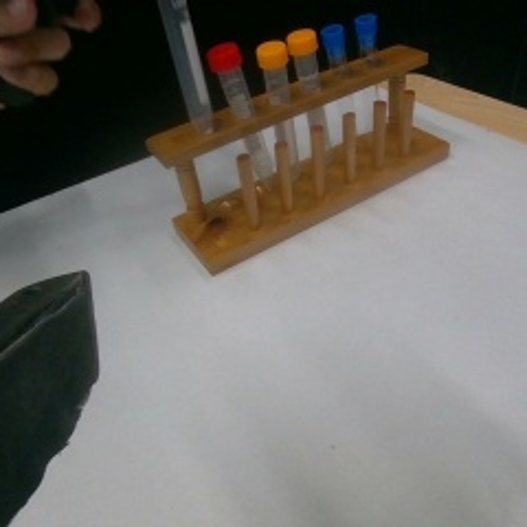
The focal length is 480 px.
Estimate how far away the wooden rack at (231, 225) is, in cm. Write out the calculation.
Actual size ≈ 19.5 cm
Opposite edges: (187, 203), (411, 118)
Size in pixels = √((411 - 187)² + (203 - 118)²) = 240 px
Distance = focal length · actual size / size in pixels = 480 · 19.5 / 240 = 39.0 cm
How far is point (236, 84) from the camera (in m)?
0.326
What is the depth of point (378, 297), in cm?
31.1
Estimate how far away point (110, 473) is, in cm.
24.2
